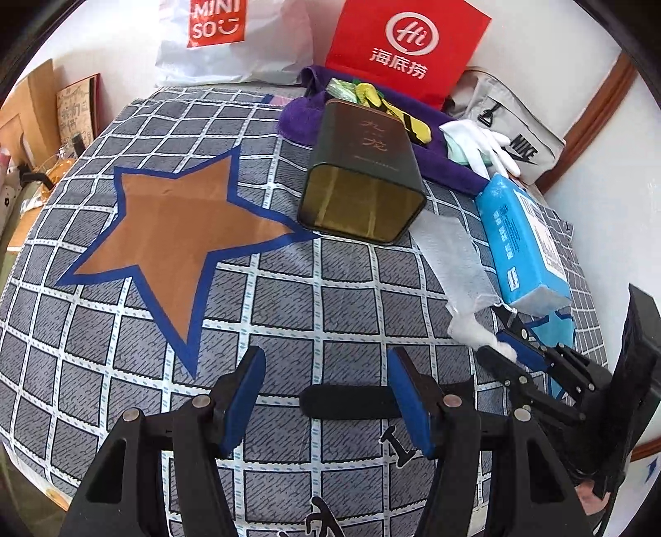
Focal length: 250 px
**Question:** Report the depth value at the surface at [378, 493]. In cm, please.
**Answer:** About 11 cm

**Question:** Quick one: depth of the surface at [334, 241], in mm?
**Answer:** About 188 mm

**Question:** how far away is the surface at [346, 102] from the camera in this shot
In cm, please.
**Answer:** About 19 cm

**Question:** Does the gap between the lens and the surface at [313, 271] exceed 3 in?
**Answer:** Yes

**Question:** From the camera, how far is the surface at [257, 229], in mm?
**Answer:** About 173 mm

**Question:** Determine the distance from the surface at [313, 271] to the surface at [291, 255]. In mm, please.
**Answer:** About 19 mm

